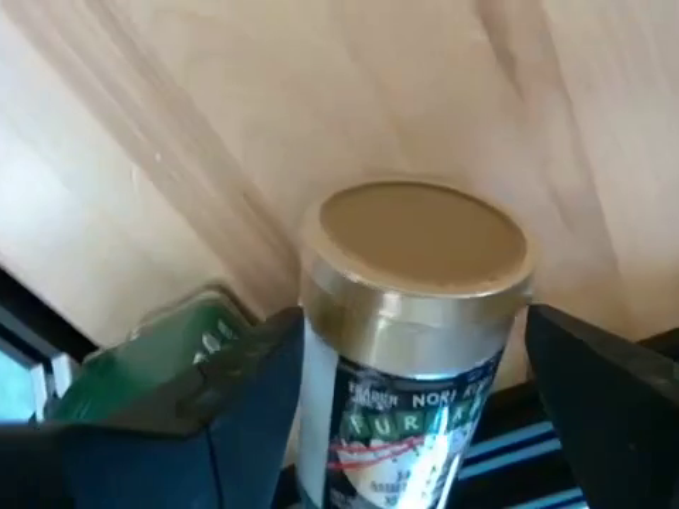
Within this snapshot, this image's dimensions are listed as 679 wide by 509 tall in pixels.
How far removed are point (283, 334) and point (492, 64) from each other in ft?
0.293

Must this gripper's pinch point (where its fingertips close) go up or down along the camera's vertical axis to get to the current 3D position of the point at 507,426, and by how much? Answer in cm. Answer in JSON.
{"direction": "down", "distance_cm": 5.3}

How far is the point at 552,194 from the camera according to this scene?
0.137 meters

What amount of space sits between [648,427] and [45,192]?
0.563 ft

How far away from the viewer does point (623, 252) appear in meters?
0.146

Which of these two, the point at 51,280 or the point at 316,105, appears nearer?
the point at 316,105

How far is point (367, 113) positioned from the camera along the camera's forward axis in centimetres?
12.9

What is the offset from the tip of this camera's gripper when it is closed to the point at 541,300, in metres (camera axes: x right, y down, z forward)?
(0.053, -0.001, 0.052)

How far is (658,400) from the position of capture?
2.48 inches

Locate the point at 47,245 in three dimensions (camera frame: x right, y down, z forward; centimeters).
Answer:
(-9.9, -0.3, 16.5)

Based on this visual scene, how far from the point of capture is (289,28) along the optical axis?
0.119 m

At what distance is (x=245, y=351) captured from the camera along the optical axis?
0.081 meters

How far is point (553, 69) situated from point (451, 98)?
0.091 feet

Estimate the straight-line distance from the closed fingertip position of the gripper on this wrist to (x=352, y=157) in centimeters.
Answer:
5.7

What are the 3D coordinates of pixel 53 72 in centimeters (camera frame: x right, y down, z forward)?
(-7.9, -5.0, 13.2)

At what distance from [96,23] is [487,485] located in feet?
0.763

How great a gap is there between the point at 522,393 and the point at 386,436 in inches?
3.94

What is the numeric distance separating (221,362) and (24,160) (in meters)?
0.114

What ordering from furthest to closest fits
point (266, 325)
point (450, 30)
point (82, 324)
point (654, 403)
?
point (82, 324) > point (450, 30) > point (266, 325) > point (654, 403)

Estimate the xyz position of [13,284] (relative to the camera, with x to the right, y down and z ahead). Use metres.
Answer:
(-0.118, 0.011, 0.176)

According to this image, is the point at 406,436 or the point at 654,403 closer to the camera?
the point at 654,403

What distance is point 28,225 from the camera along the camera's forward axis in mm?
161

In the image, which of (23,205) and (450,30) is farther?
(23,205)

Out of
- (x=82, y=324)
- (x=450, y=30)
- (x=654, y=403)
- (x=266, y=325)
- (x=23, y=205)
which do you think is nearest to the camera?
(x=654, y=403)

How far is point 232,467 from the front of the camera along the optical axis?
6.5 cm

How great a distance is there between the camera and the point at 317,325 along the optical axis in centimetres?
10.7

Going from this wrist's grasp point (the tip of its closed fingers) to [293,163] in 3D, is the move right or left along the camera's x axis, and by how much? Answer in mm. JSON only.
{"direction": "left", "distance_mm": 33}
